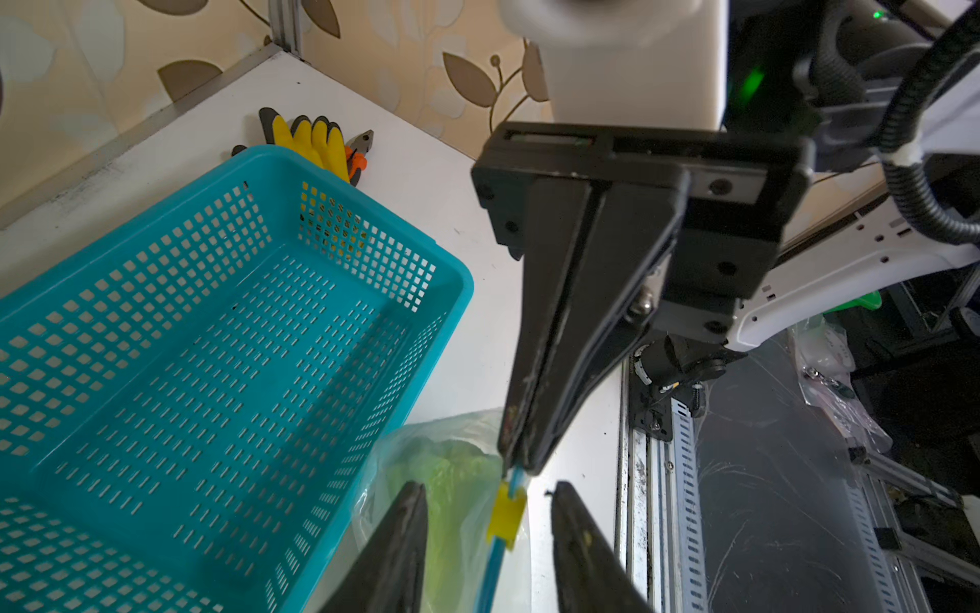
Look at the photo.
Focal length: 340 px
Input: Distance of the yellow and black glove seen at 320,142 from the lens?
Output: approximately 46.7cm
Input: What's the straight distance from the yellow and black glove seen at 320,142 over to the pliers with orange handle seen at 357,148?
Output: approximately 5.8cm
